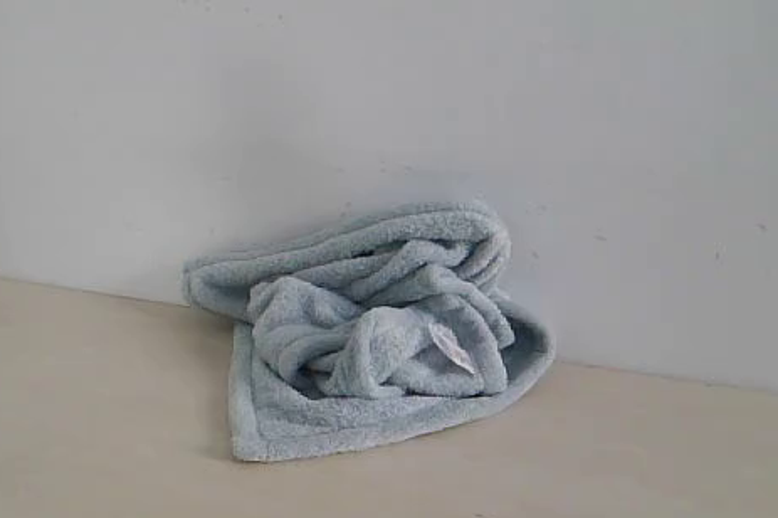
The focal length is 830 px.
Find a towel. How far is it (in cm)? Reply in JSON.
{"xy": [377, 332], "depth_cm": 58.1}
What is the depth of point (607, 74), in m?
0.573
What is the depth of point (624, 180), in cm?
59.8
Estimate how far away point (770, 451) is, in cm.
53.9
